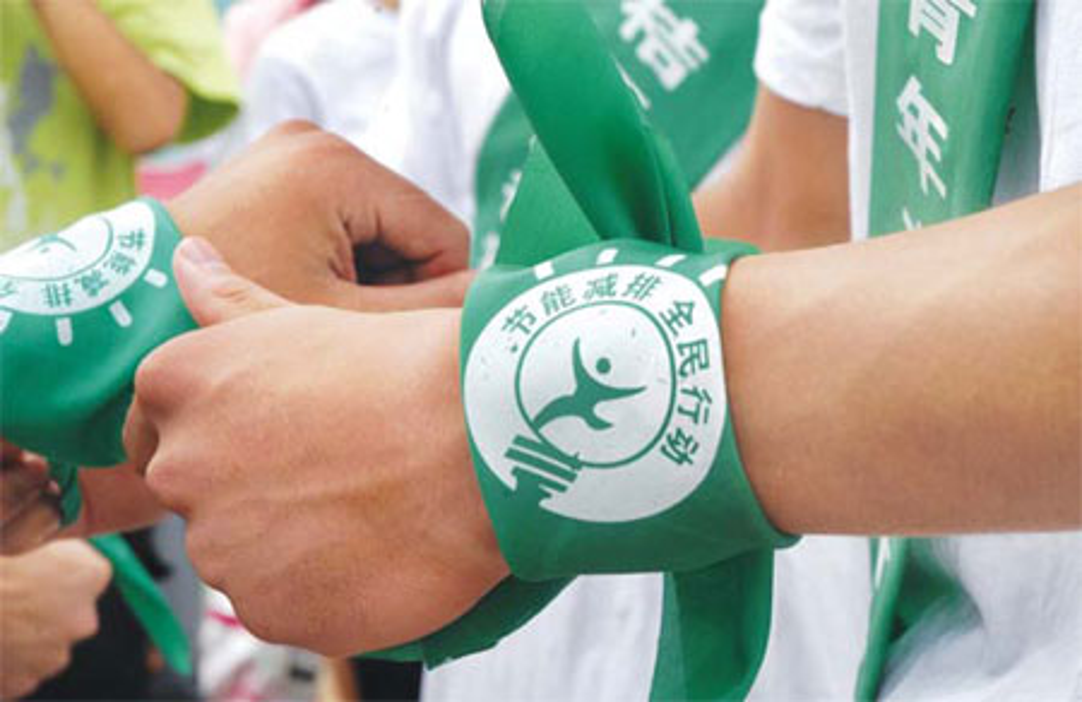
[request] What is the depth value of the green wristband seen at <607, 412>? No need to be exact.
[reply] 56 centimetres
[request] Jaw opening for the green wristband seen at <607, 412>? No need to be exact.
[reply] 8 centimetres
